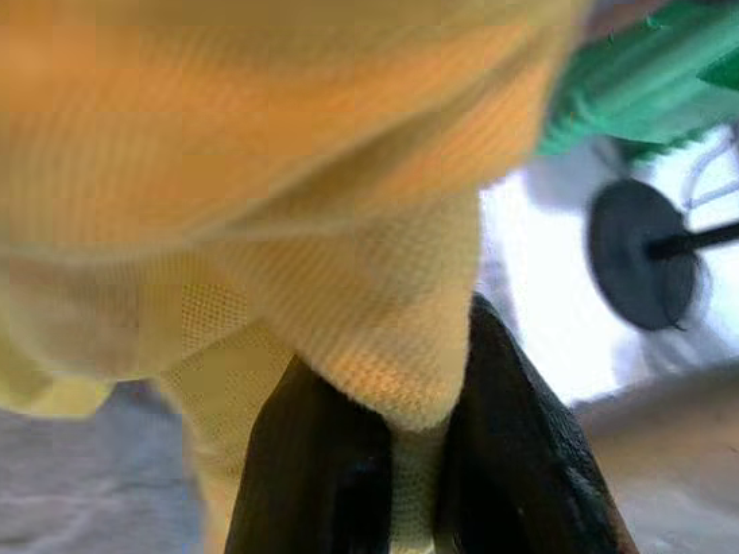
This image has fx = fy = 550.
Point (305, 255): more than 120 millimeters from the lens or not?
Answer: no
Estimate, in the real 3D scene, the distance from point (76, 538) to point (417, 516).
Answer: About 658 millimeters.
From the camera, how far is point (115, 359)?
Answer: Point (115, 359) sits about 97 millimeters away.
Guess how far point (389, 453) is from the lens.
Answer: Depth: 61 millimeters.
What's the depth of point (306, 281) in this frame?
Answer: 61 millimeters or so.
